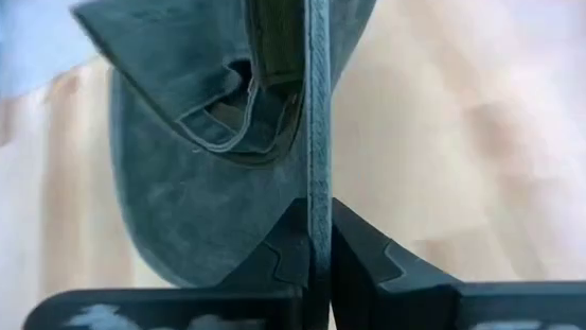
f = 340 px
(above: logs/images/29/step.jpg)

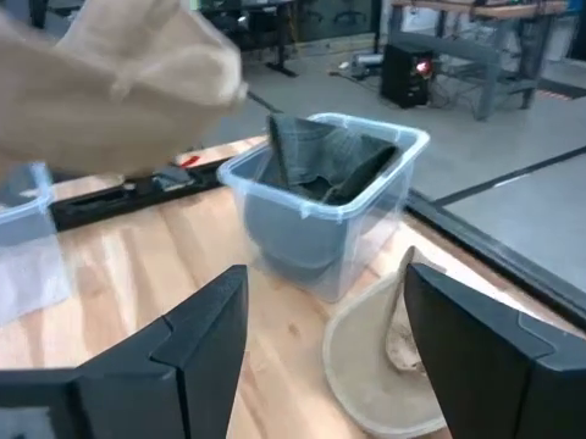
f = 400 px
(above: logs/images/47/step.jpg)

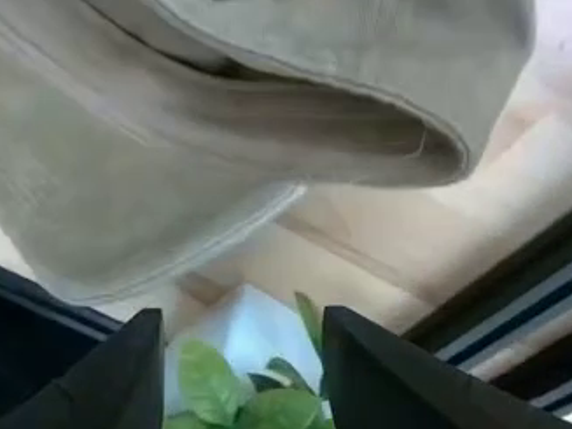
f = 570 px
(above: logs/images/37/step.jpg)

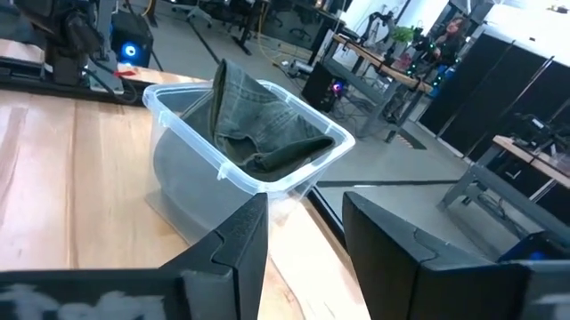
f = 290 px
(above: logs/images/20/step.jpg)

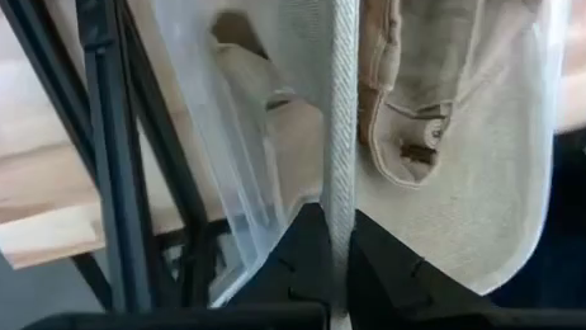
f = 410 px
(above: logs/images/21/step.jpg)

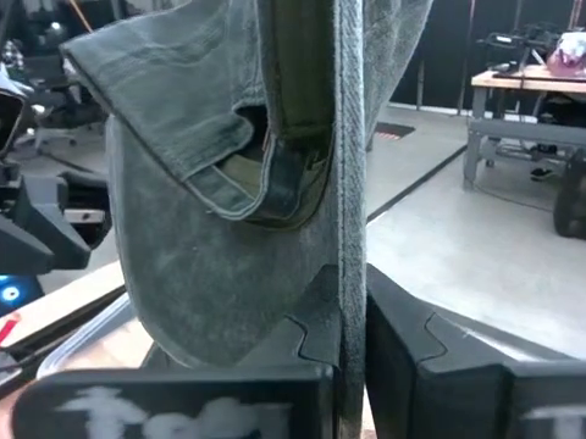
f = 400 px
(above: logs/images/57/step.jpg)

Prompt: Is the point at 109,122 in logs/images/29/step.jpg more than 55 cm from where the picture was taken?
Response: No

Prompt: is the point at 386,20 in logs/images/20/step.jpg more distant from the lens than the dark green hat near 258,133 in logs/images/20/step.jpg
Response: Yes

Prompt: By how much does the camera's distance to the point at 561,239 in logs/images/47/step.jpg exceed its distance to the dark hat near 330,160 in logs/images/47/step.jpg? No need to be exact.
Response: Around 142 cm deeper.

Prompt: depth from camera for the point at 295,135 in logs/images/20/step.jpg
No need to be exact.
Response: That's 41 cm.

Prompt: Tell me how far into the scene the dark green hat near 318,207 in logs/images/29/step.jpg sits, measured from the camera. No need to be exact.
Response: The depth is 8 cm.

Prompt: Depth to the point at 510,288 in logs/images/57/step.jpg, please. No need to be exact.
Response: The camera is 197 cm from the point at 510,288 in logs/images/57/step.jpg.

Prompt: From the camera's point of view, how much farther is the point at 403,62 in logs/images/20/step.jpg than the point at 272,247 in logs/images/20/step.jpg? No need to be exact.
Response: Roughly 299 cm farther from the camera.

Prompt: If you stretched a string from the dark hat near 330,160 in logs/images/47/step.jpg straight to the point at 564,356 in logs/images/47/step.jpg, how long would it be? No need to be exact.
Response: Close to 50 cm.

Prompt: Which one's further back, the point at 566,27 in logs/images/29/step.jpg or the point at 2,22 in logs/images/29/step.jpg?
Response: The point at 2,22 in logs/images/29/step.jpg, I'd say.

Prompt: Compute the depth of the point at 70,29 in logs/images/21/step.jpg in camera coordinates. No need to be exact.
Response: The depth is 30 cm.

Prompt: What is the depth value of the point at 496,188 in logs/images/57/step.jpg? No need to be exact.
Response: It's roughly 298 cm from the lens.

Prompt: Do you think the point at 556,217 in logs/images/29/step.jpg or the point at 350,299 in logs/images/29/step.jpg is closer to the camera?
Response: The point at 350,299 in logs/images/29/step.jpg, I think.

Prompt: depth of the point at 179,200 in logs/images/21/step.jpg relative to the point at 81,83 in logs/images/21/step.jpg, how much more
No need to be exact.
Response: Around 6 cm, I think.

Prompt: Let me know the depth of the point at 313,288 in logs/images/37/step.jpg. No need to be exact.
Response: It's 26 cm away.

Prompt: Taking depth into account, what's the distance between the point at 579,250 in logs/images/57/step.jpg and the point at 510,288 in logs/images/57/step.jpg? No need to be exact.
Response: I get 61 cm.

